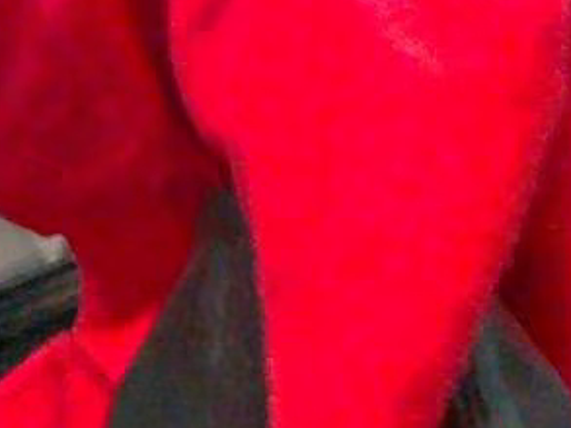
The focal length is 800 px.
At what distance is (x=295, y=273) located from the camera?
6.3 cm

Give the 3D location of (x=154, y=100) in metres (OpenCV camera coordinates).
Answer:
(-0.015, -0.013, 0.086)

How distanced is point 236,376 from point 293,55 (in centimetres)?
2.6

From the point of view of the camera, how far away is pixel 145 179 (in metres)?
0.093

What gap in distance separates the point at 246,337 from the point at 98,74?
0.037 metres

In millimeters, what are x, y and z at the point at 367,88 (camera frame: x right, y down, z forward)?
(6, -10, 60)

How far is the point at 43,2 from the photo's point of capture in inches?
3.14

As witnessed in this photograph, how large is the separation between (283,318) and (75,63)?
3.9 cm

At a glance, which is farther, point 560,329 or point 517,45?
point 560,329

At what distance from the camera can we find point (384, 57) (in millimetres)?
60

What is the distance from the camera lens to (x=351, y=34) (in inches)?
2.40

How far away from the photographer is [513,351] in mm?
67

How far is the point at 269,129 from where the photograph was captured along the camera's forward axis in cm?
6.6

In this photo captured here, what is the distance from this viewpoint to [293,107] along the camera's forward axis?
0.211ft

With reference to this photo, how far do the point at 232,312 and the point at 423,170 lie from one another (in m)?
0.019

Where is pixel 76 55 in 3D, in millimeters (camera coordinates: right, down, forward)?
(-23, -17, 83)

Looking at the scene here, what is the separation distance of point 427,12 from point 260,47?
0.016 meters

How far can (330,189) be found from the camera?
62 millimetres
